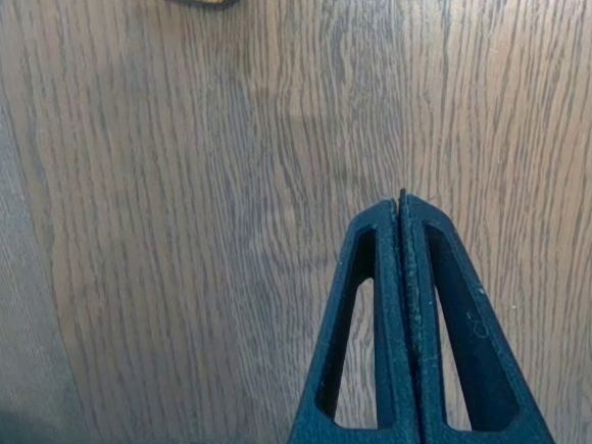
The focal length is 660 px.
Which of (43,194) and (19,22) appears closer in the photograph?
(19,22)

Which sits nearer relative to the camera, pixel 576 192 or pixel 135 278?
pixel 576 192

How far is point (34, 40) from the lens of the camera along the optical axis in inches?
16.35

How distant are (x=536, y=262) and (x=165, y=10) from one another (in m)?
0.290

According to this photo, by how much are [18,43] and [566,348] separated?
420 mm

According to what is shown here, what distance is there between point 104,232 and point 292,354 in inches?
6.17

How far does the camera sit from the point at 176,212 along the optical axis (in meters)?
0.444

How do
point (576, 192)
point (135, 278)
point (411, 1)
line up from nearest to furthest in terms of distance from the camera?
point (411, 1) < point (576, 192) < point (135, 278)

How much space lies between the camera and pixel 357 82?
1.336ft

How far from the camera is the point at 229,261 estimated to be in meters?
0.453

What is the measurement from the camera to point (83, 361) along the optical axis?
48.8 cm

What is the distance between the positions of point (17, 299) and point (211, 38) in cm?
23.3

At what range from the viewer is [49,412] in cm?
50.5

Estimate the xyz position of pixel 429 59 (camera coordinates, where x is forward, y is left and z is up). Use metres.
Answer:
(0.399, -0.080, 0.099)

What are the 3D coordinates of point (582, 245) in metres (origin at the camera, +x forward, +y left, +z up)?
(0.432, -0.194, -0.016)

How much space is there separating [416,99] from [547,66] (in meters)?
0.083

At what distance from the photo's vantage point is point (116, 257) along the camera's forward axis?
458 millimetres

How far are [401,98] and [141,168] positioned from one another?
174 millimetres

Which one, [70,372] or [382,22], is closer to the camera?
[382,22]

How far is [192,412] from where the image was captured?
0.495 metres

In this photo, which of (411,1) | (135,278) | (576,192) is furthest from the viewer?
(135,278)

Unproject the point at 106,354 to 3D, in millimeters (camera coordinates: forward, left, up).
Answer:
(484, 140, -98)

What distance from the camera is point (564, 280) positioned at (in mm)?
441
